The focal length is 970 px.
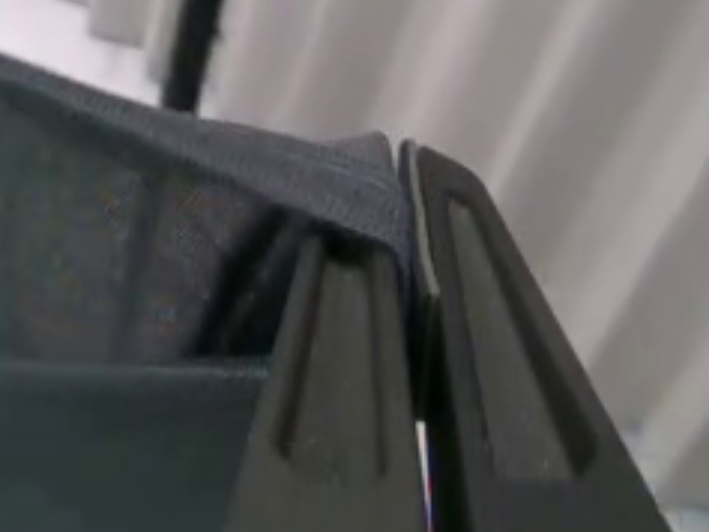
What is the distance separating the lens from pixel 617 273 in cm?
142.6

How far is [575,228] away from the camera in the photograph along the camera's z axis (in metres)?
1.492

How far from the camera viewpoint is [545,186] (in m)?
1.458

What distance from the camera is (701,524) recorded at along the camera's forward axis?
1478 mm

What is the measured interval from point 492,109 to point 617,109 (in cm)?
20.7

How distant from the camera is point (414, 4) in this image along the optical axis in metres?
1.555

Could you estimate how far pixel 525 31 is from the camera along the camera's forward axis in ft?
4.611

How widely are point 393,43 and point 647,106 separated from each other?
460 mm

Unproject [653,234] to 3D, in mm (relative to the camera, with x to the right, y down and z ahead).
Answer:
(413, -46, 1356)

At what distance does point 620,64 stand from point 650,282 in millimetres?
310

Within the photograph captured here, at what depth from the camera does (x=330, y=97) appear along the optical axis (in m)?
1.684

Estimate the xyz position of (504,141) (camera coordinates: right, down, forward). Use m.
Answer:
(0.233, -0.197, 1.518)

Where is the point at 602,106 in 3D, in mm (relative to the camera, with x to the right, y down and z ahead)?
(348, -227, 1365)

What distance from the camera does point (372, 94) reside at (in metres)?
1.676

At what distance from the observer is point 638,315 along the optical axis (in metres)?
1.425
